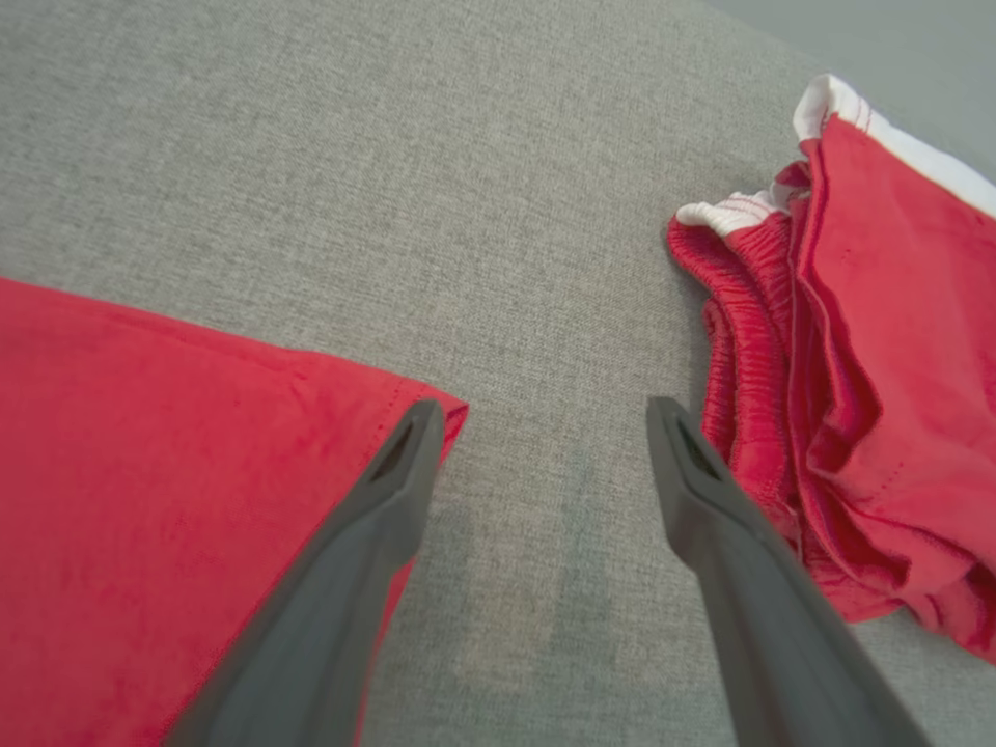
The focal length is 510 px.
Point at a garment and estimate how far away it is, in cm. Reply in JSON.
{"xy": [885, 312], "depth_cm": 13.2}
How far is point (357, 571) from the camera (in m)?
0.07
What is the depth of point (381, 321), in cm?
14.7
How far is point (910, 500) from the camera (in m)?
0.12
